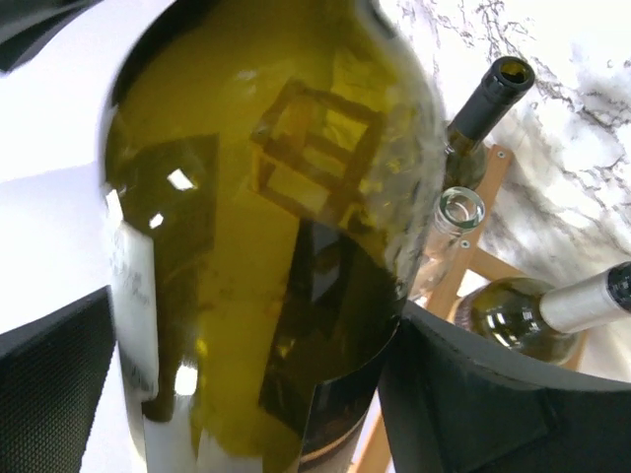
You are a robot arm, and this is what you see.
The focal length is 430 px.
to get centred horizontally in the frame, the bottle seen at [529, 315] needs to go left.
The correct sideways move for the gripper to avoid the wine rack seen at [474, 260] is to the left.
